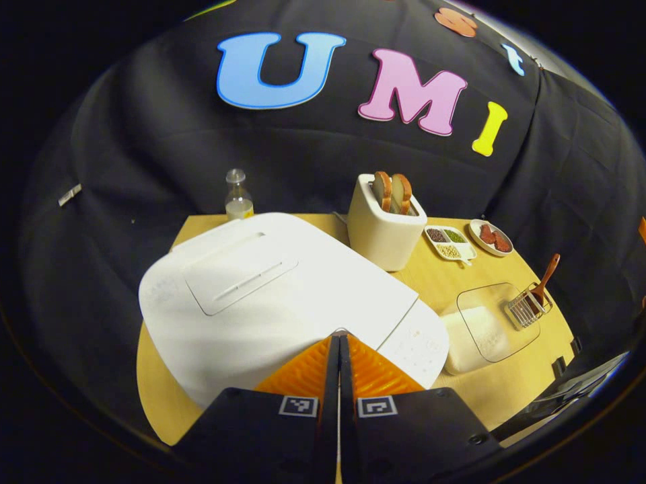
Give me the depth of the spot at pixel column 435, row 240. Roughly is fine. It's about 57 cm away.
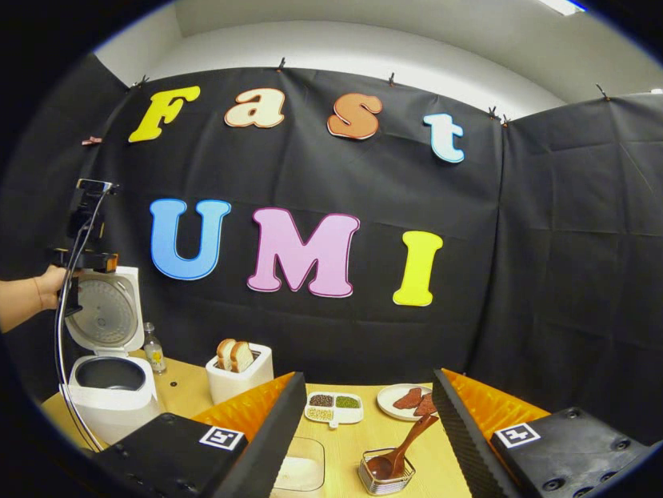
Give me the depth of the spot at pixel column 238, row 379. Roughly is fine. It's about 49 cm away.
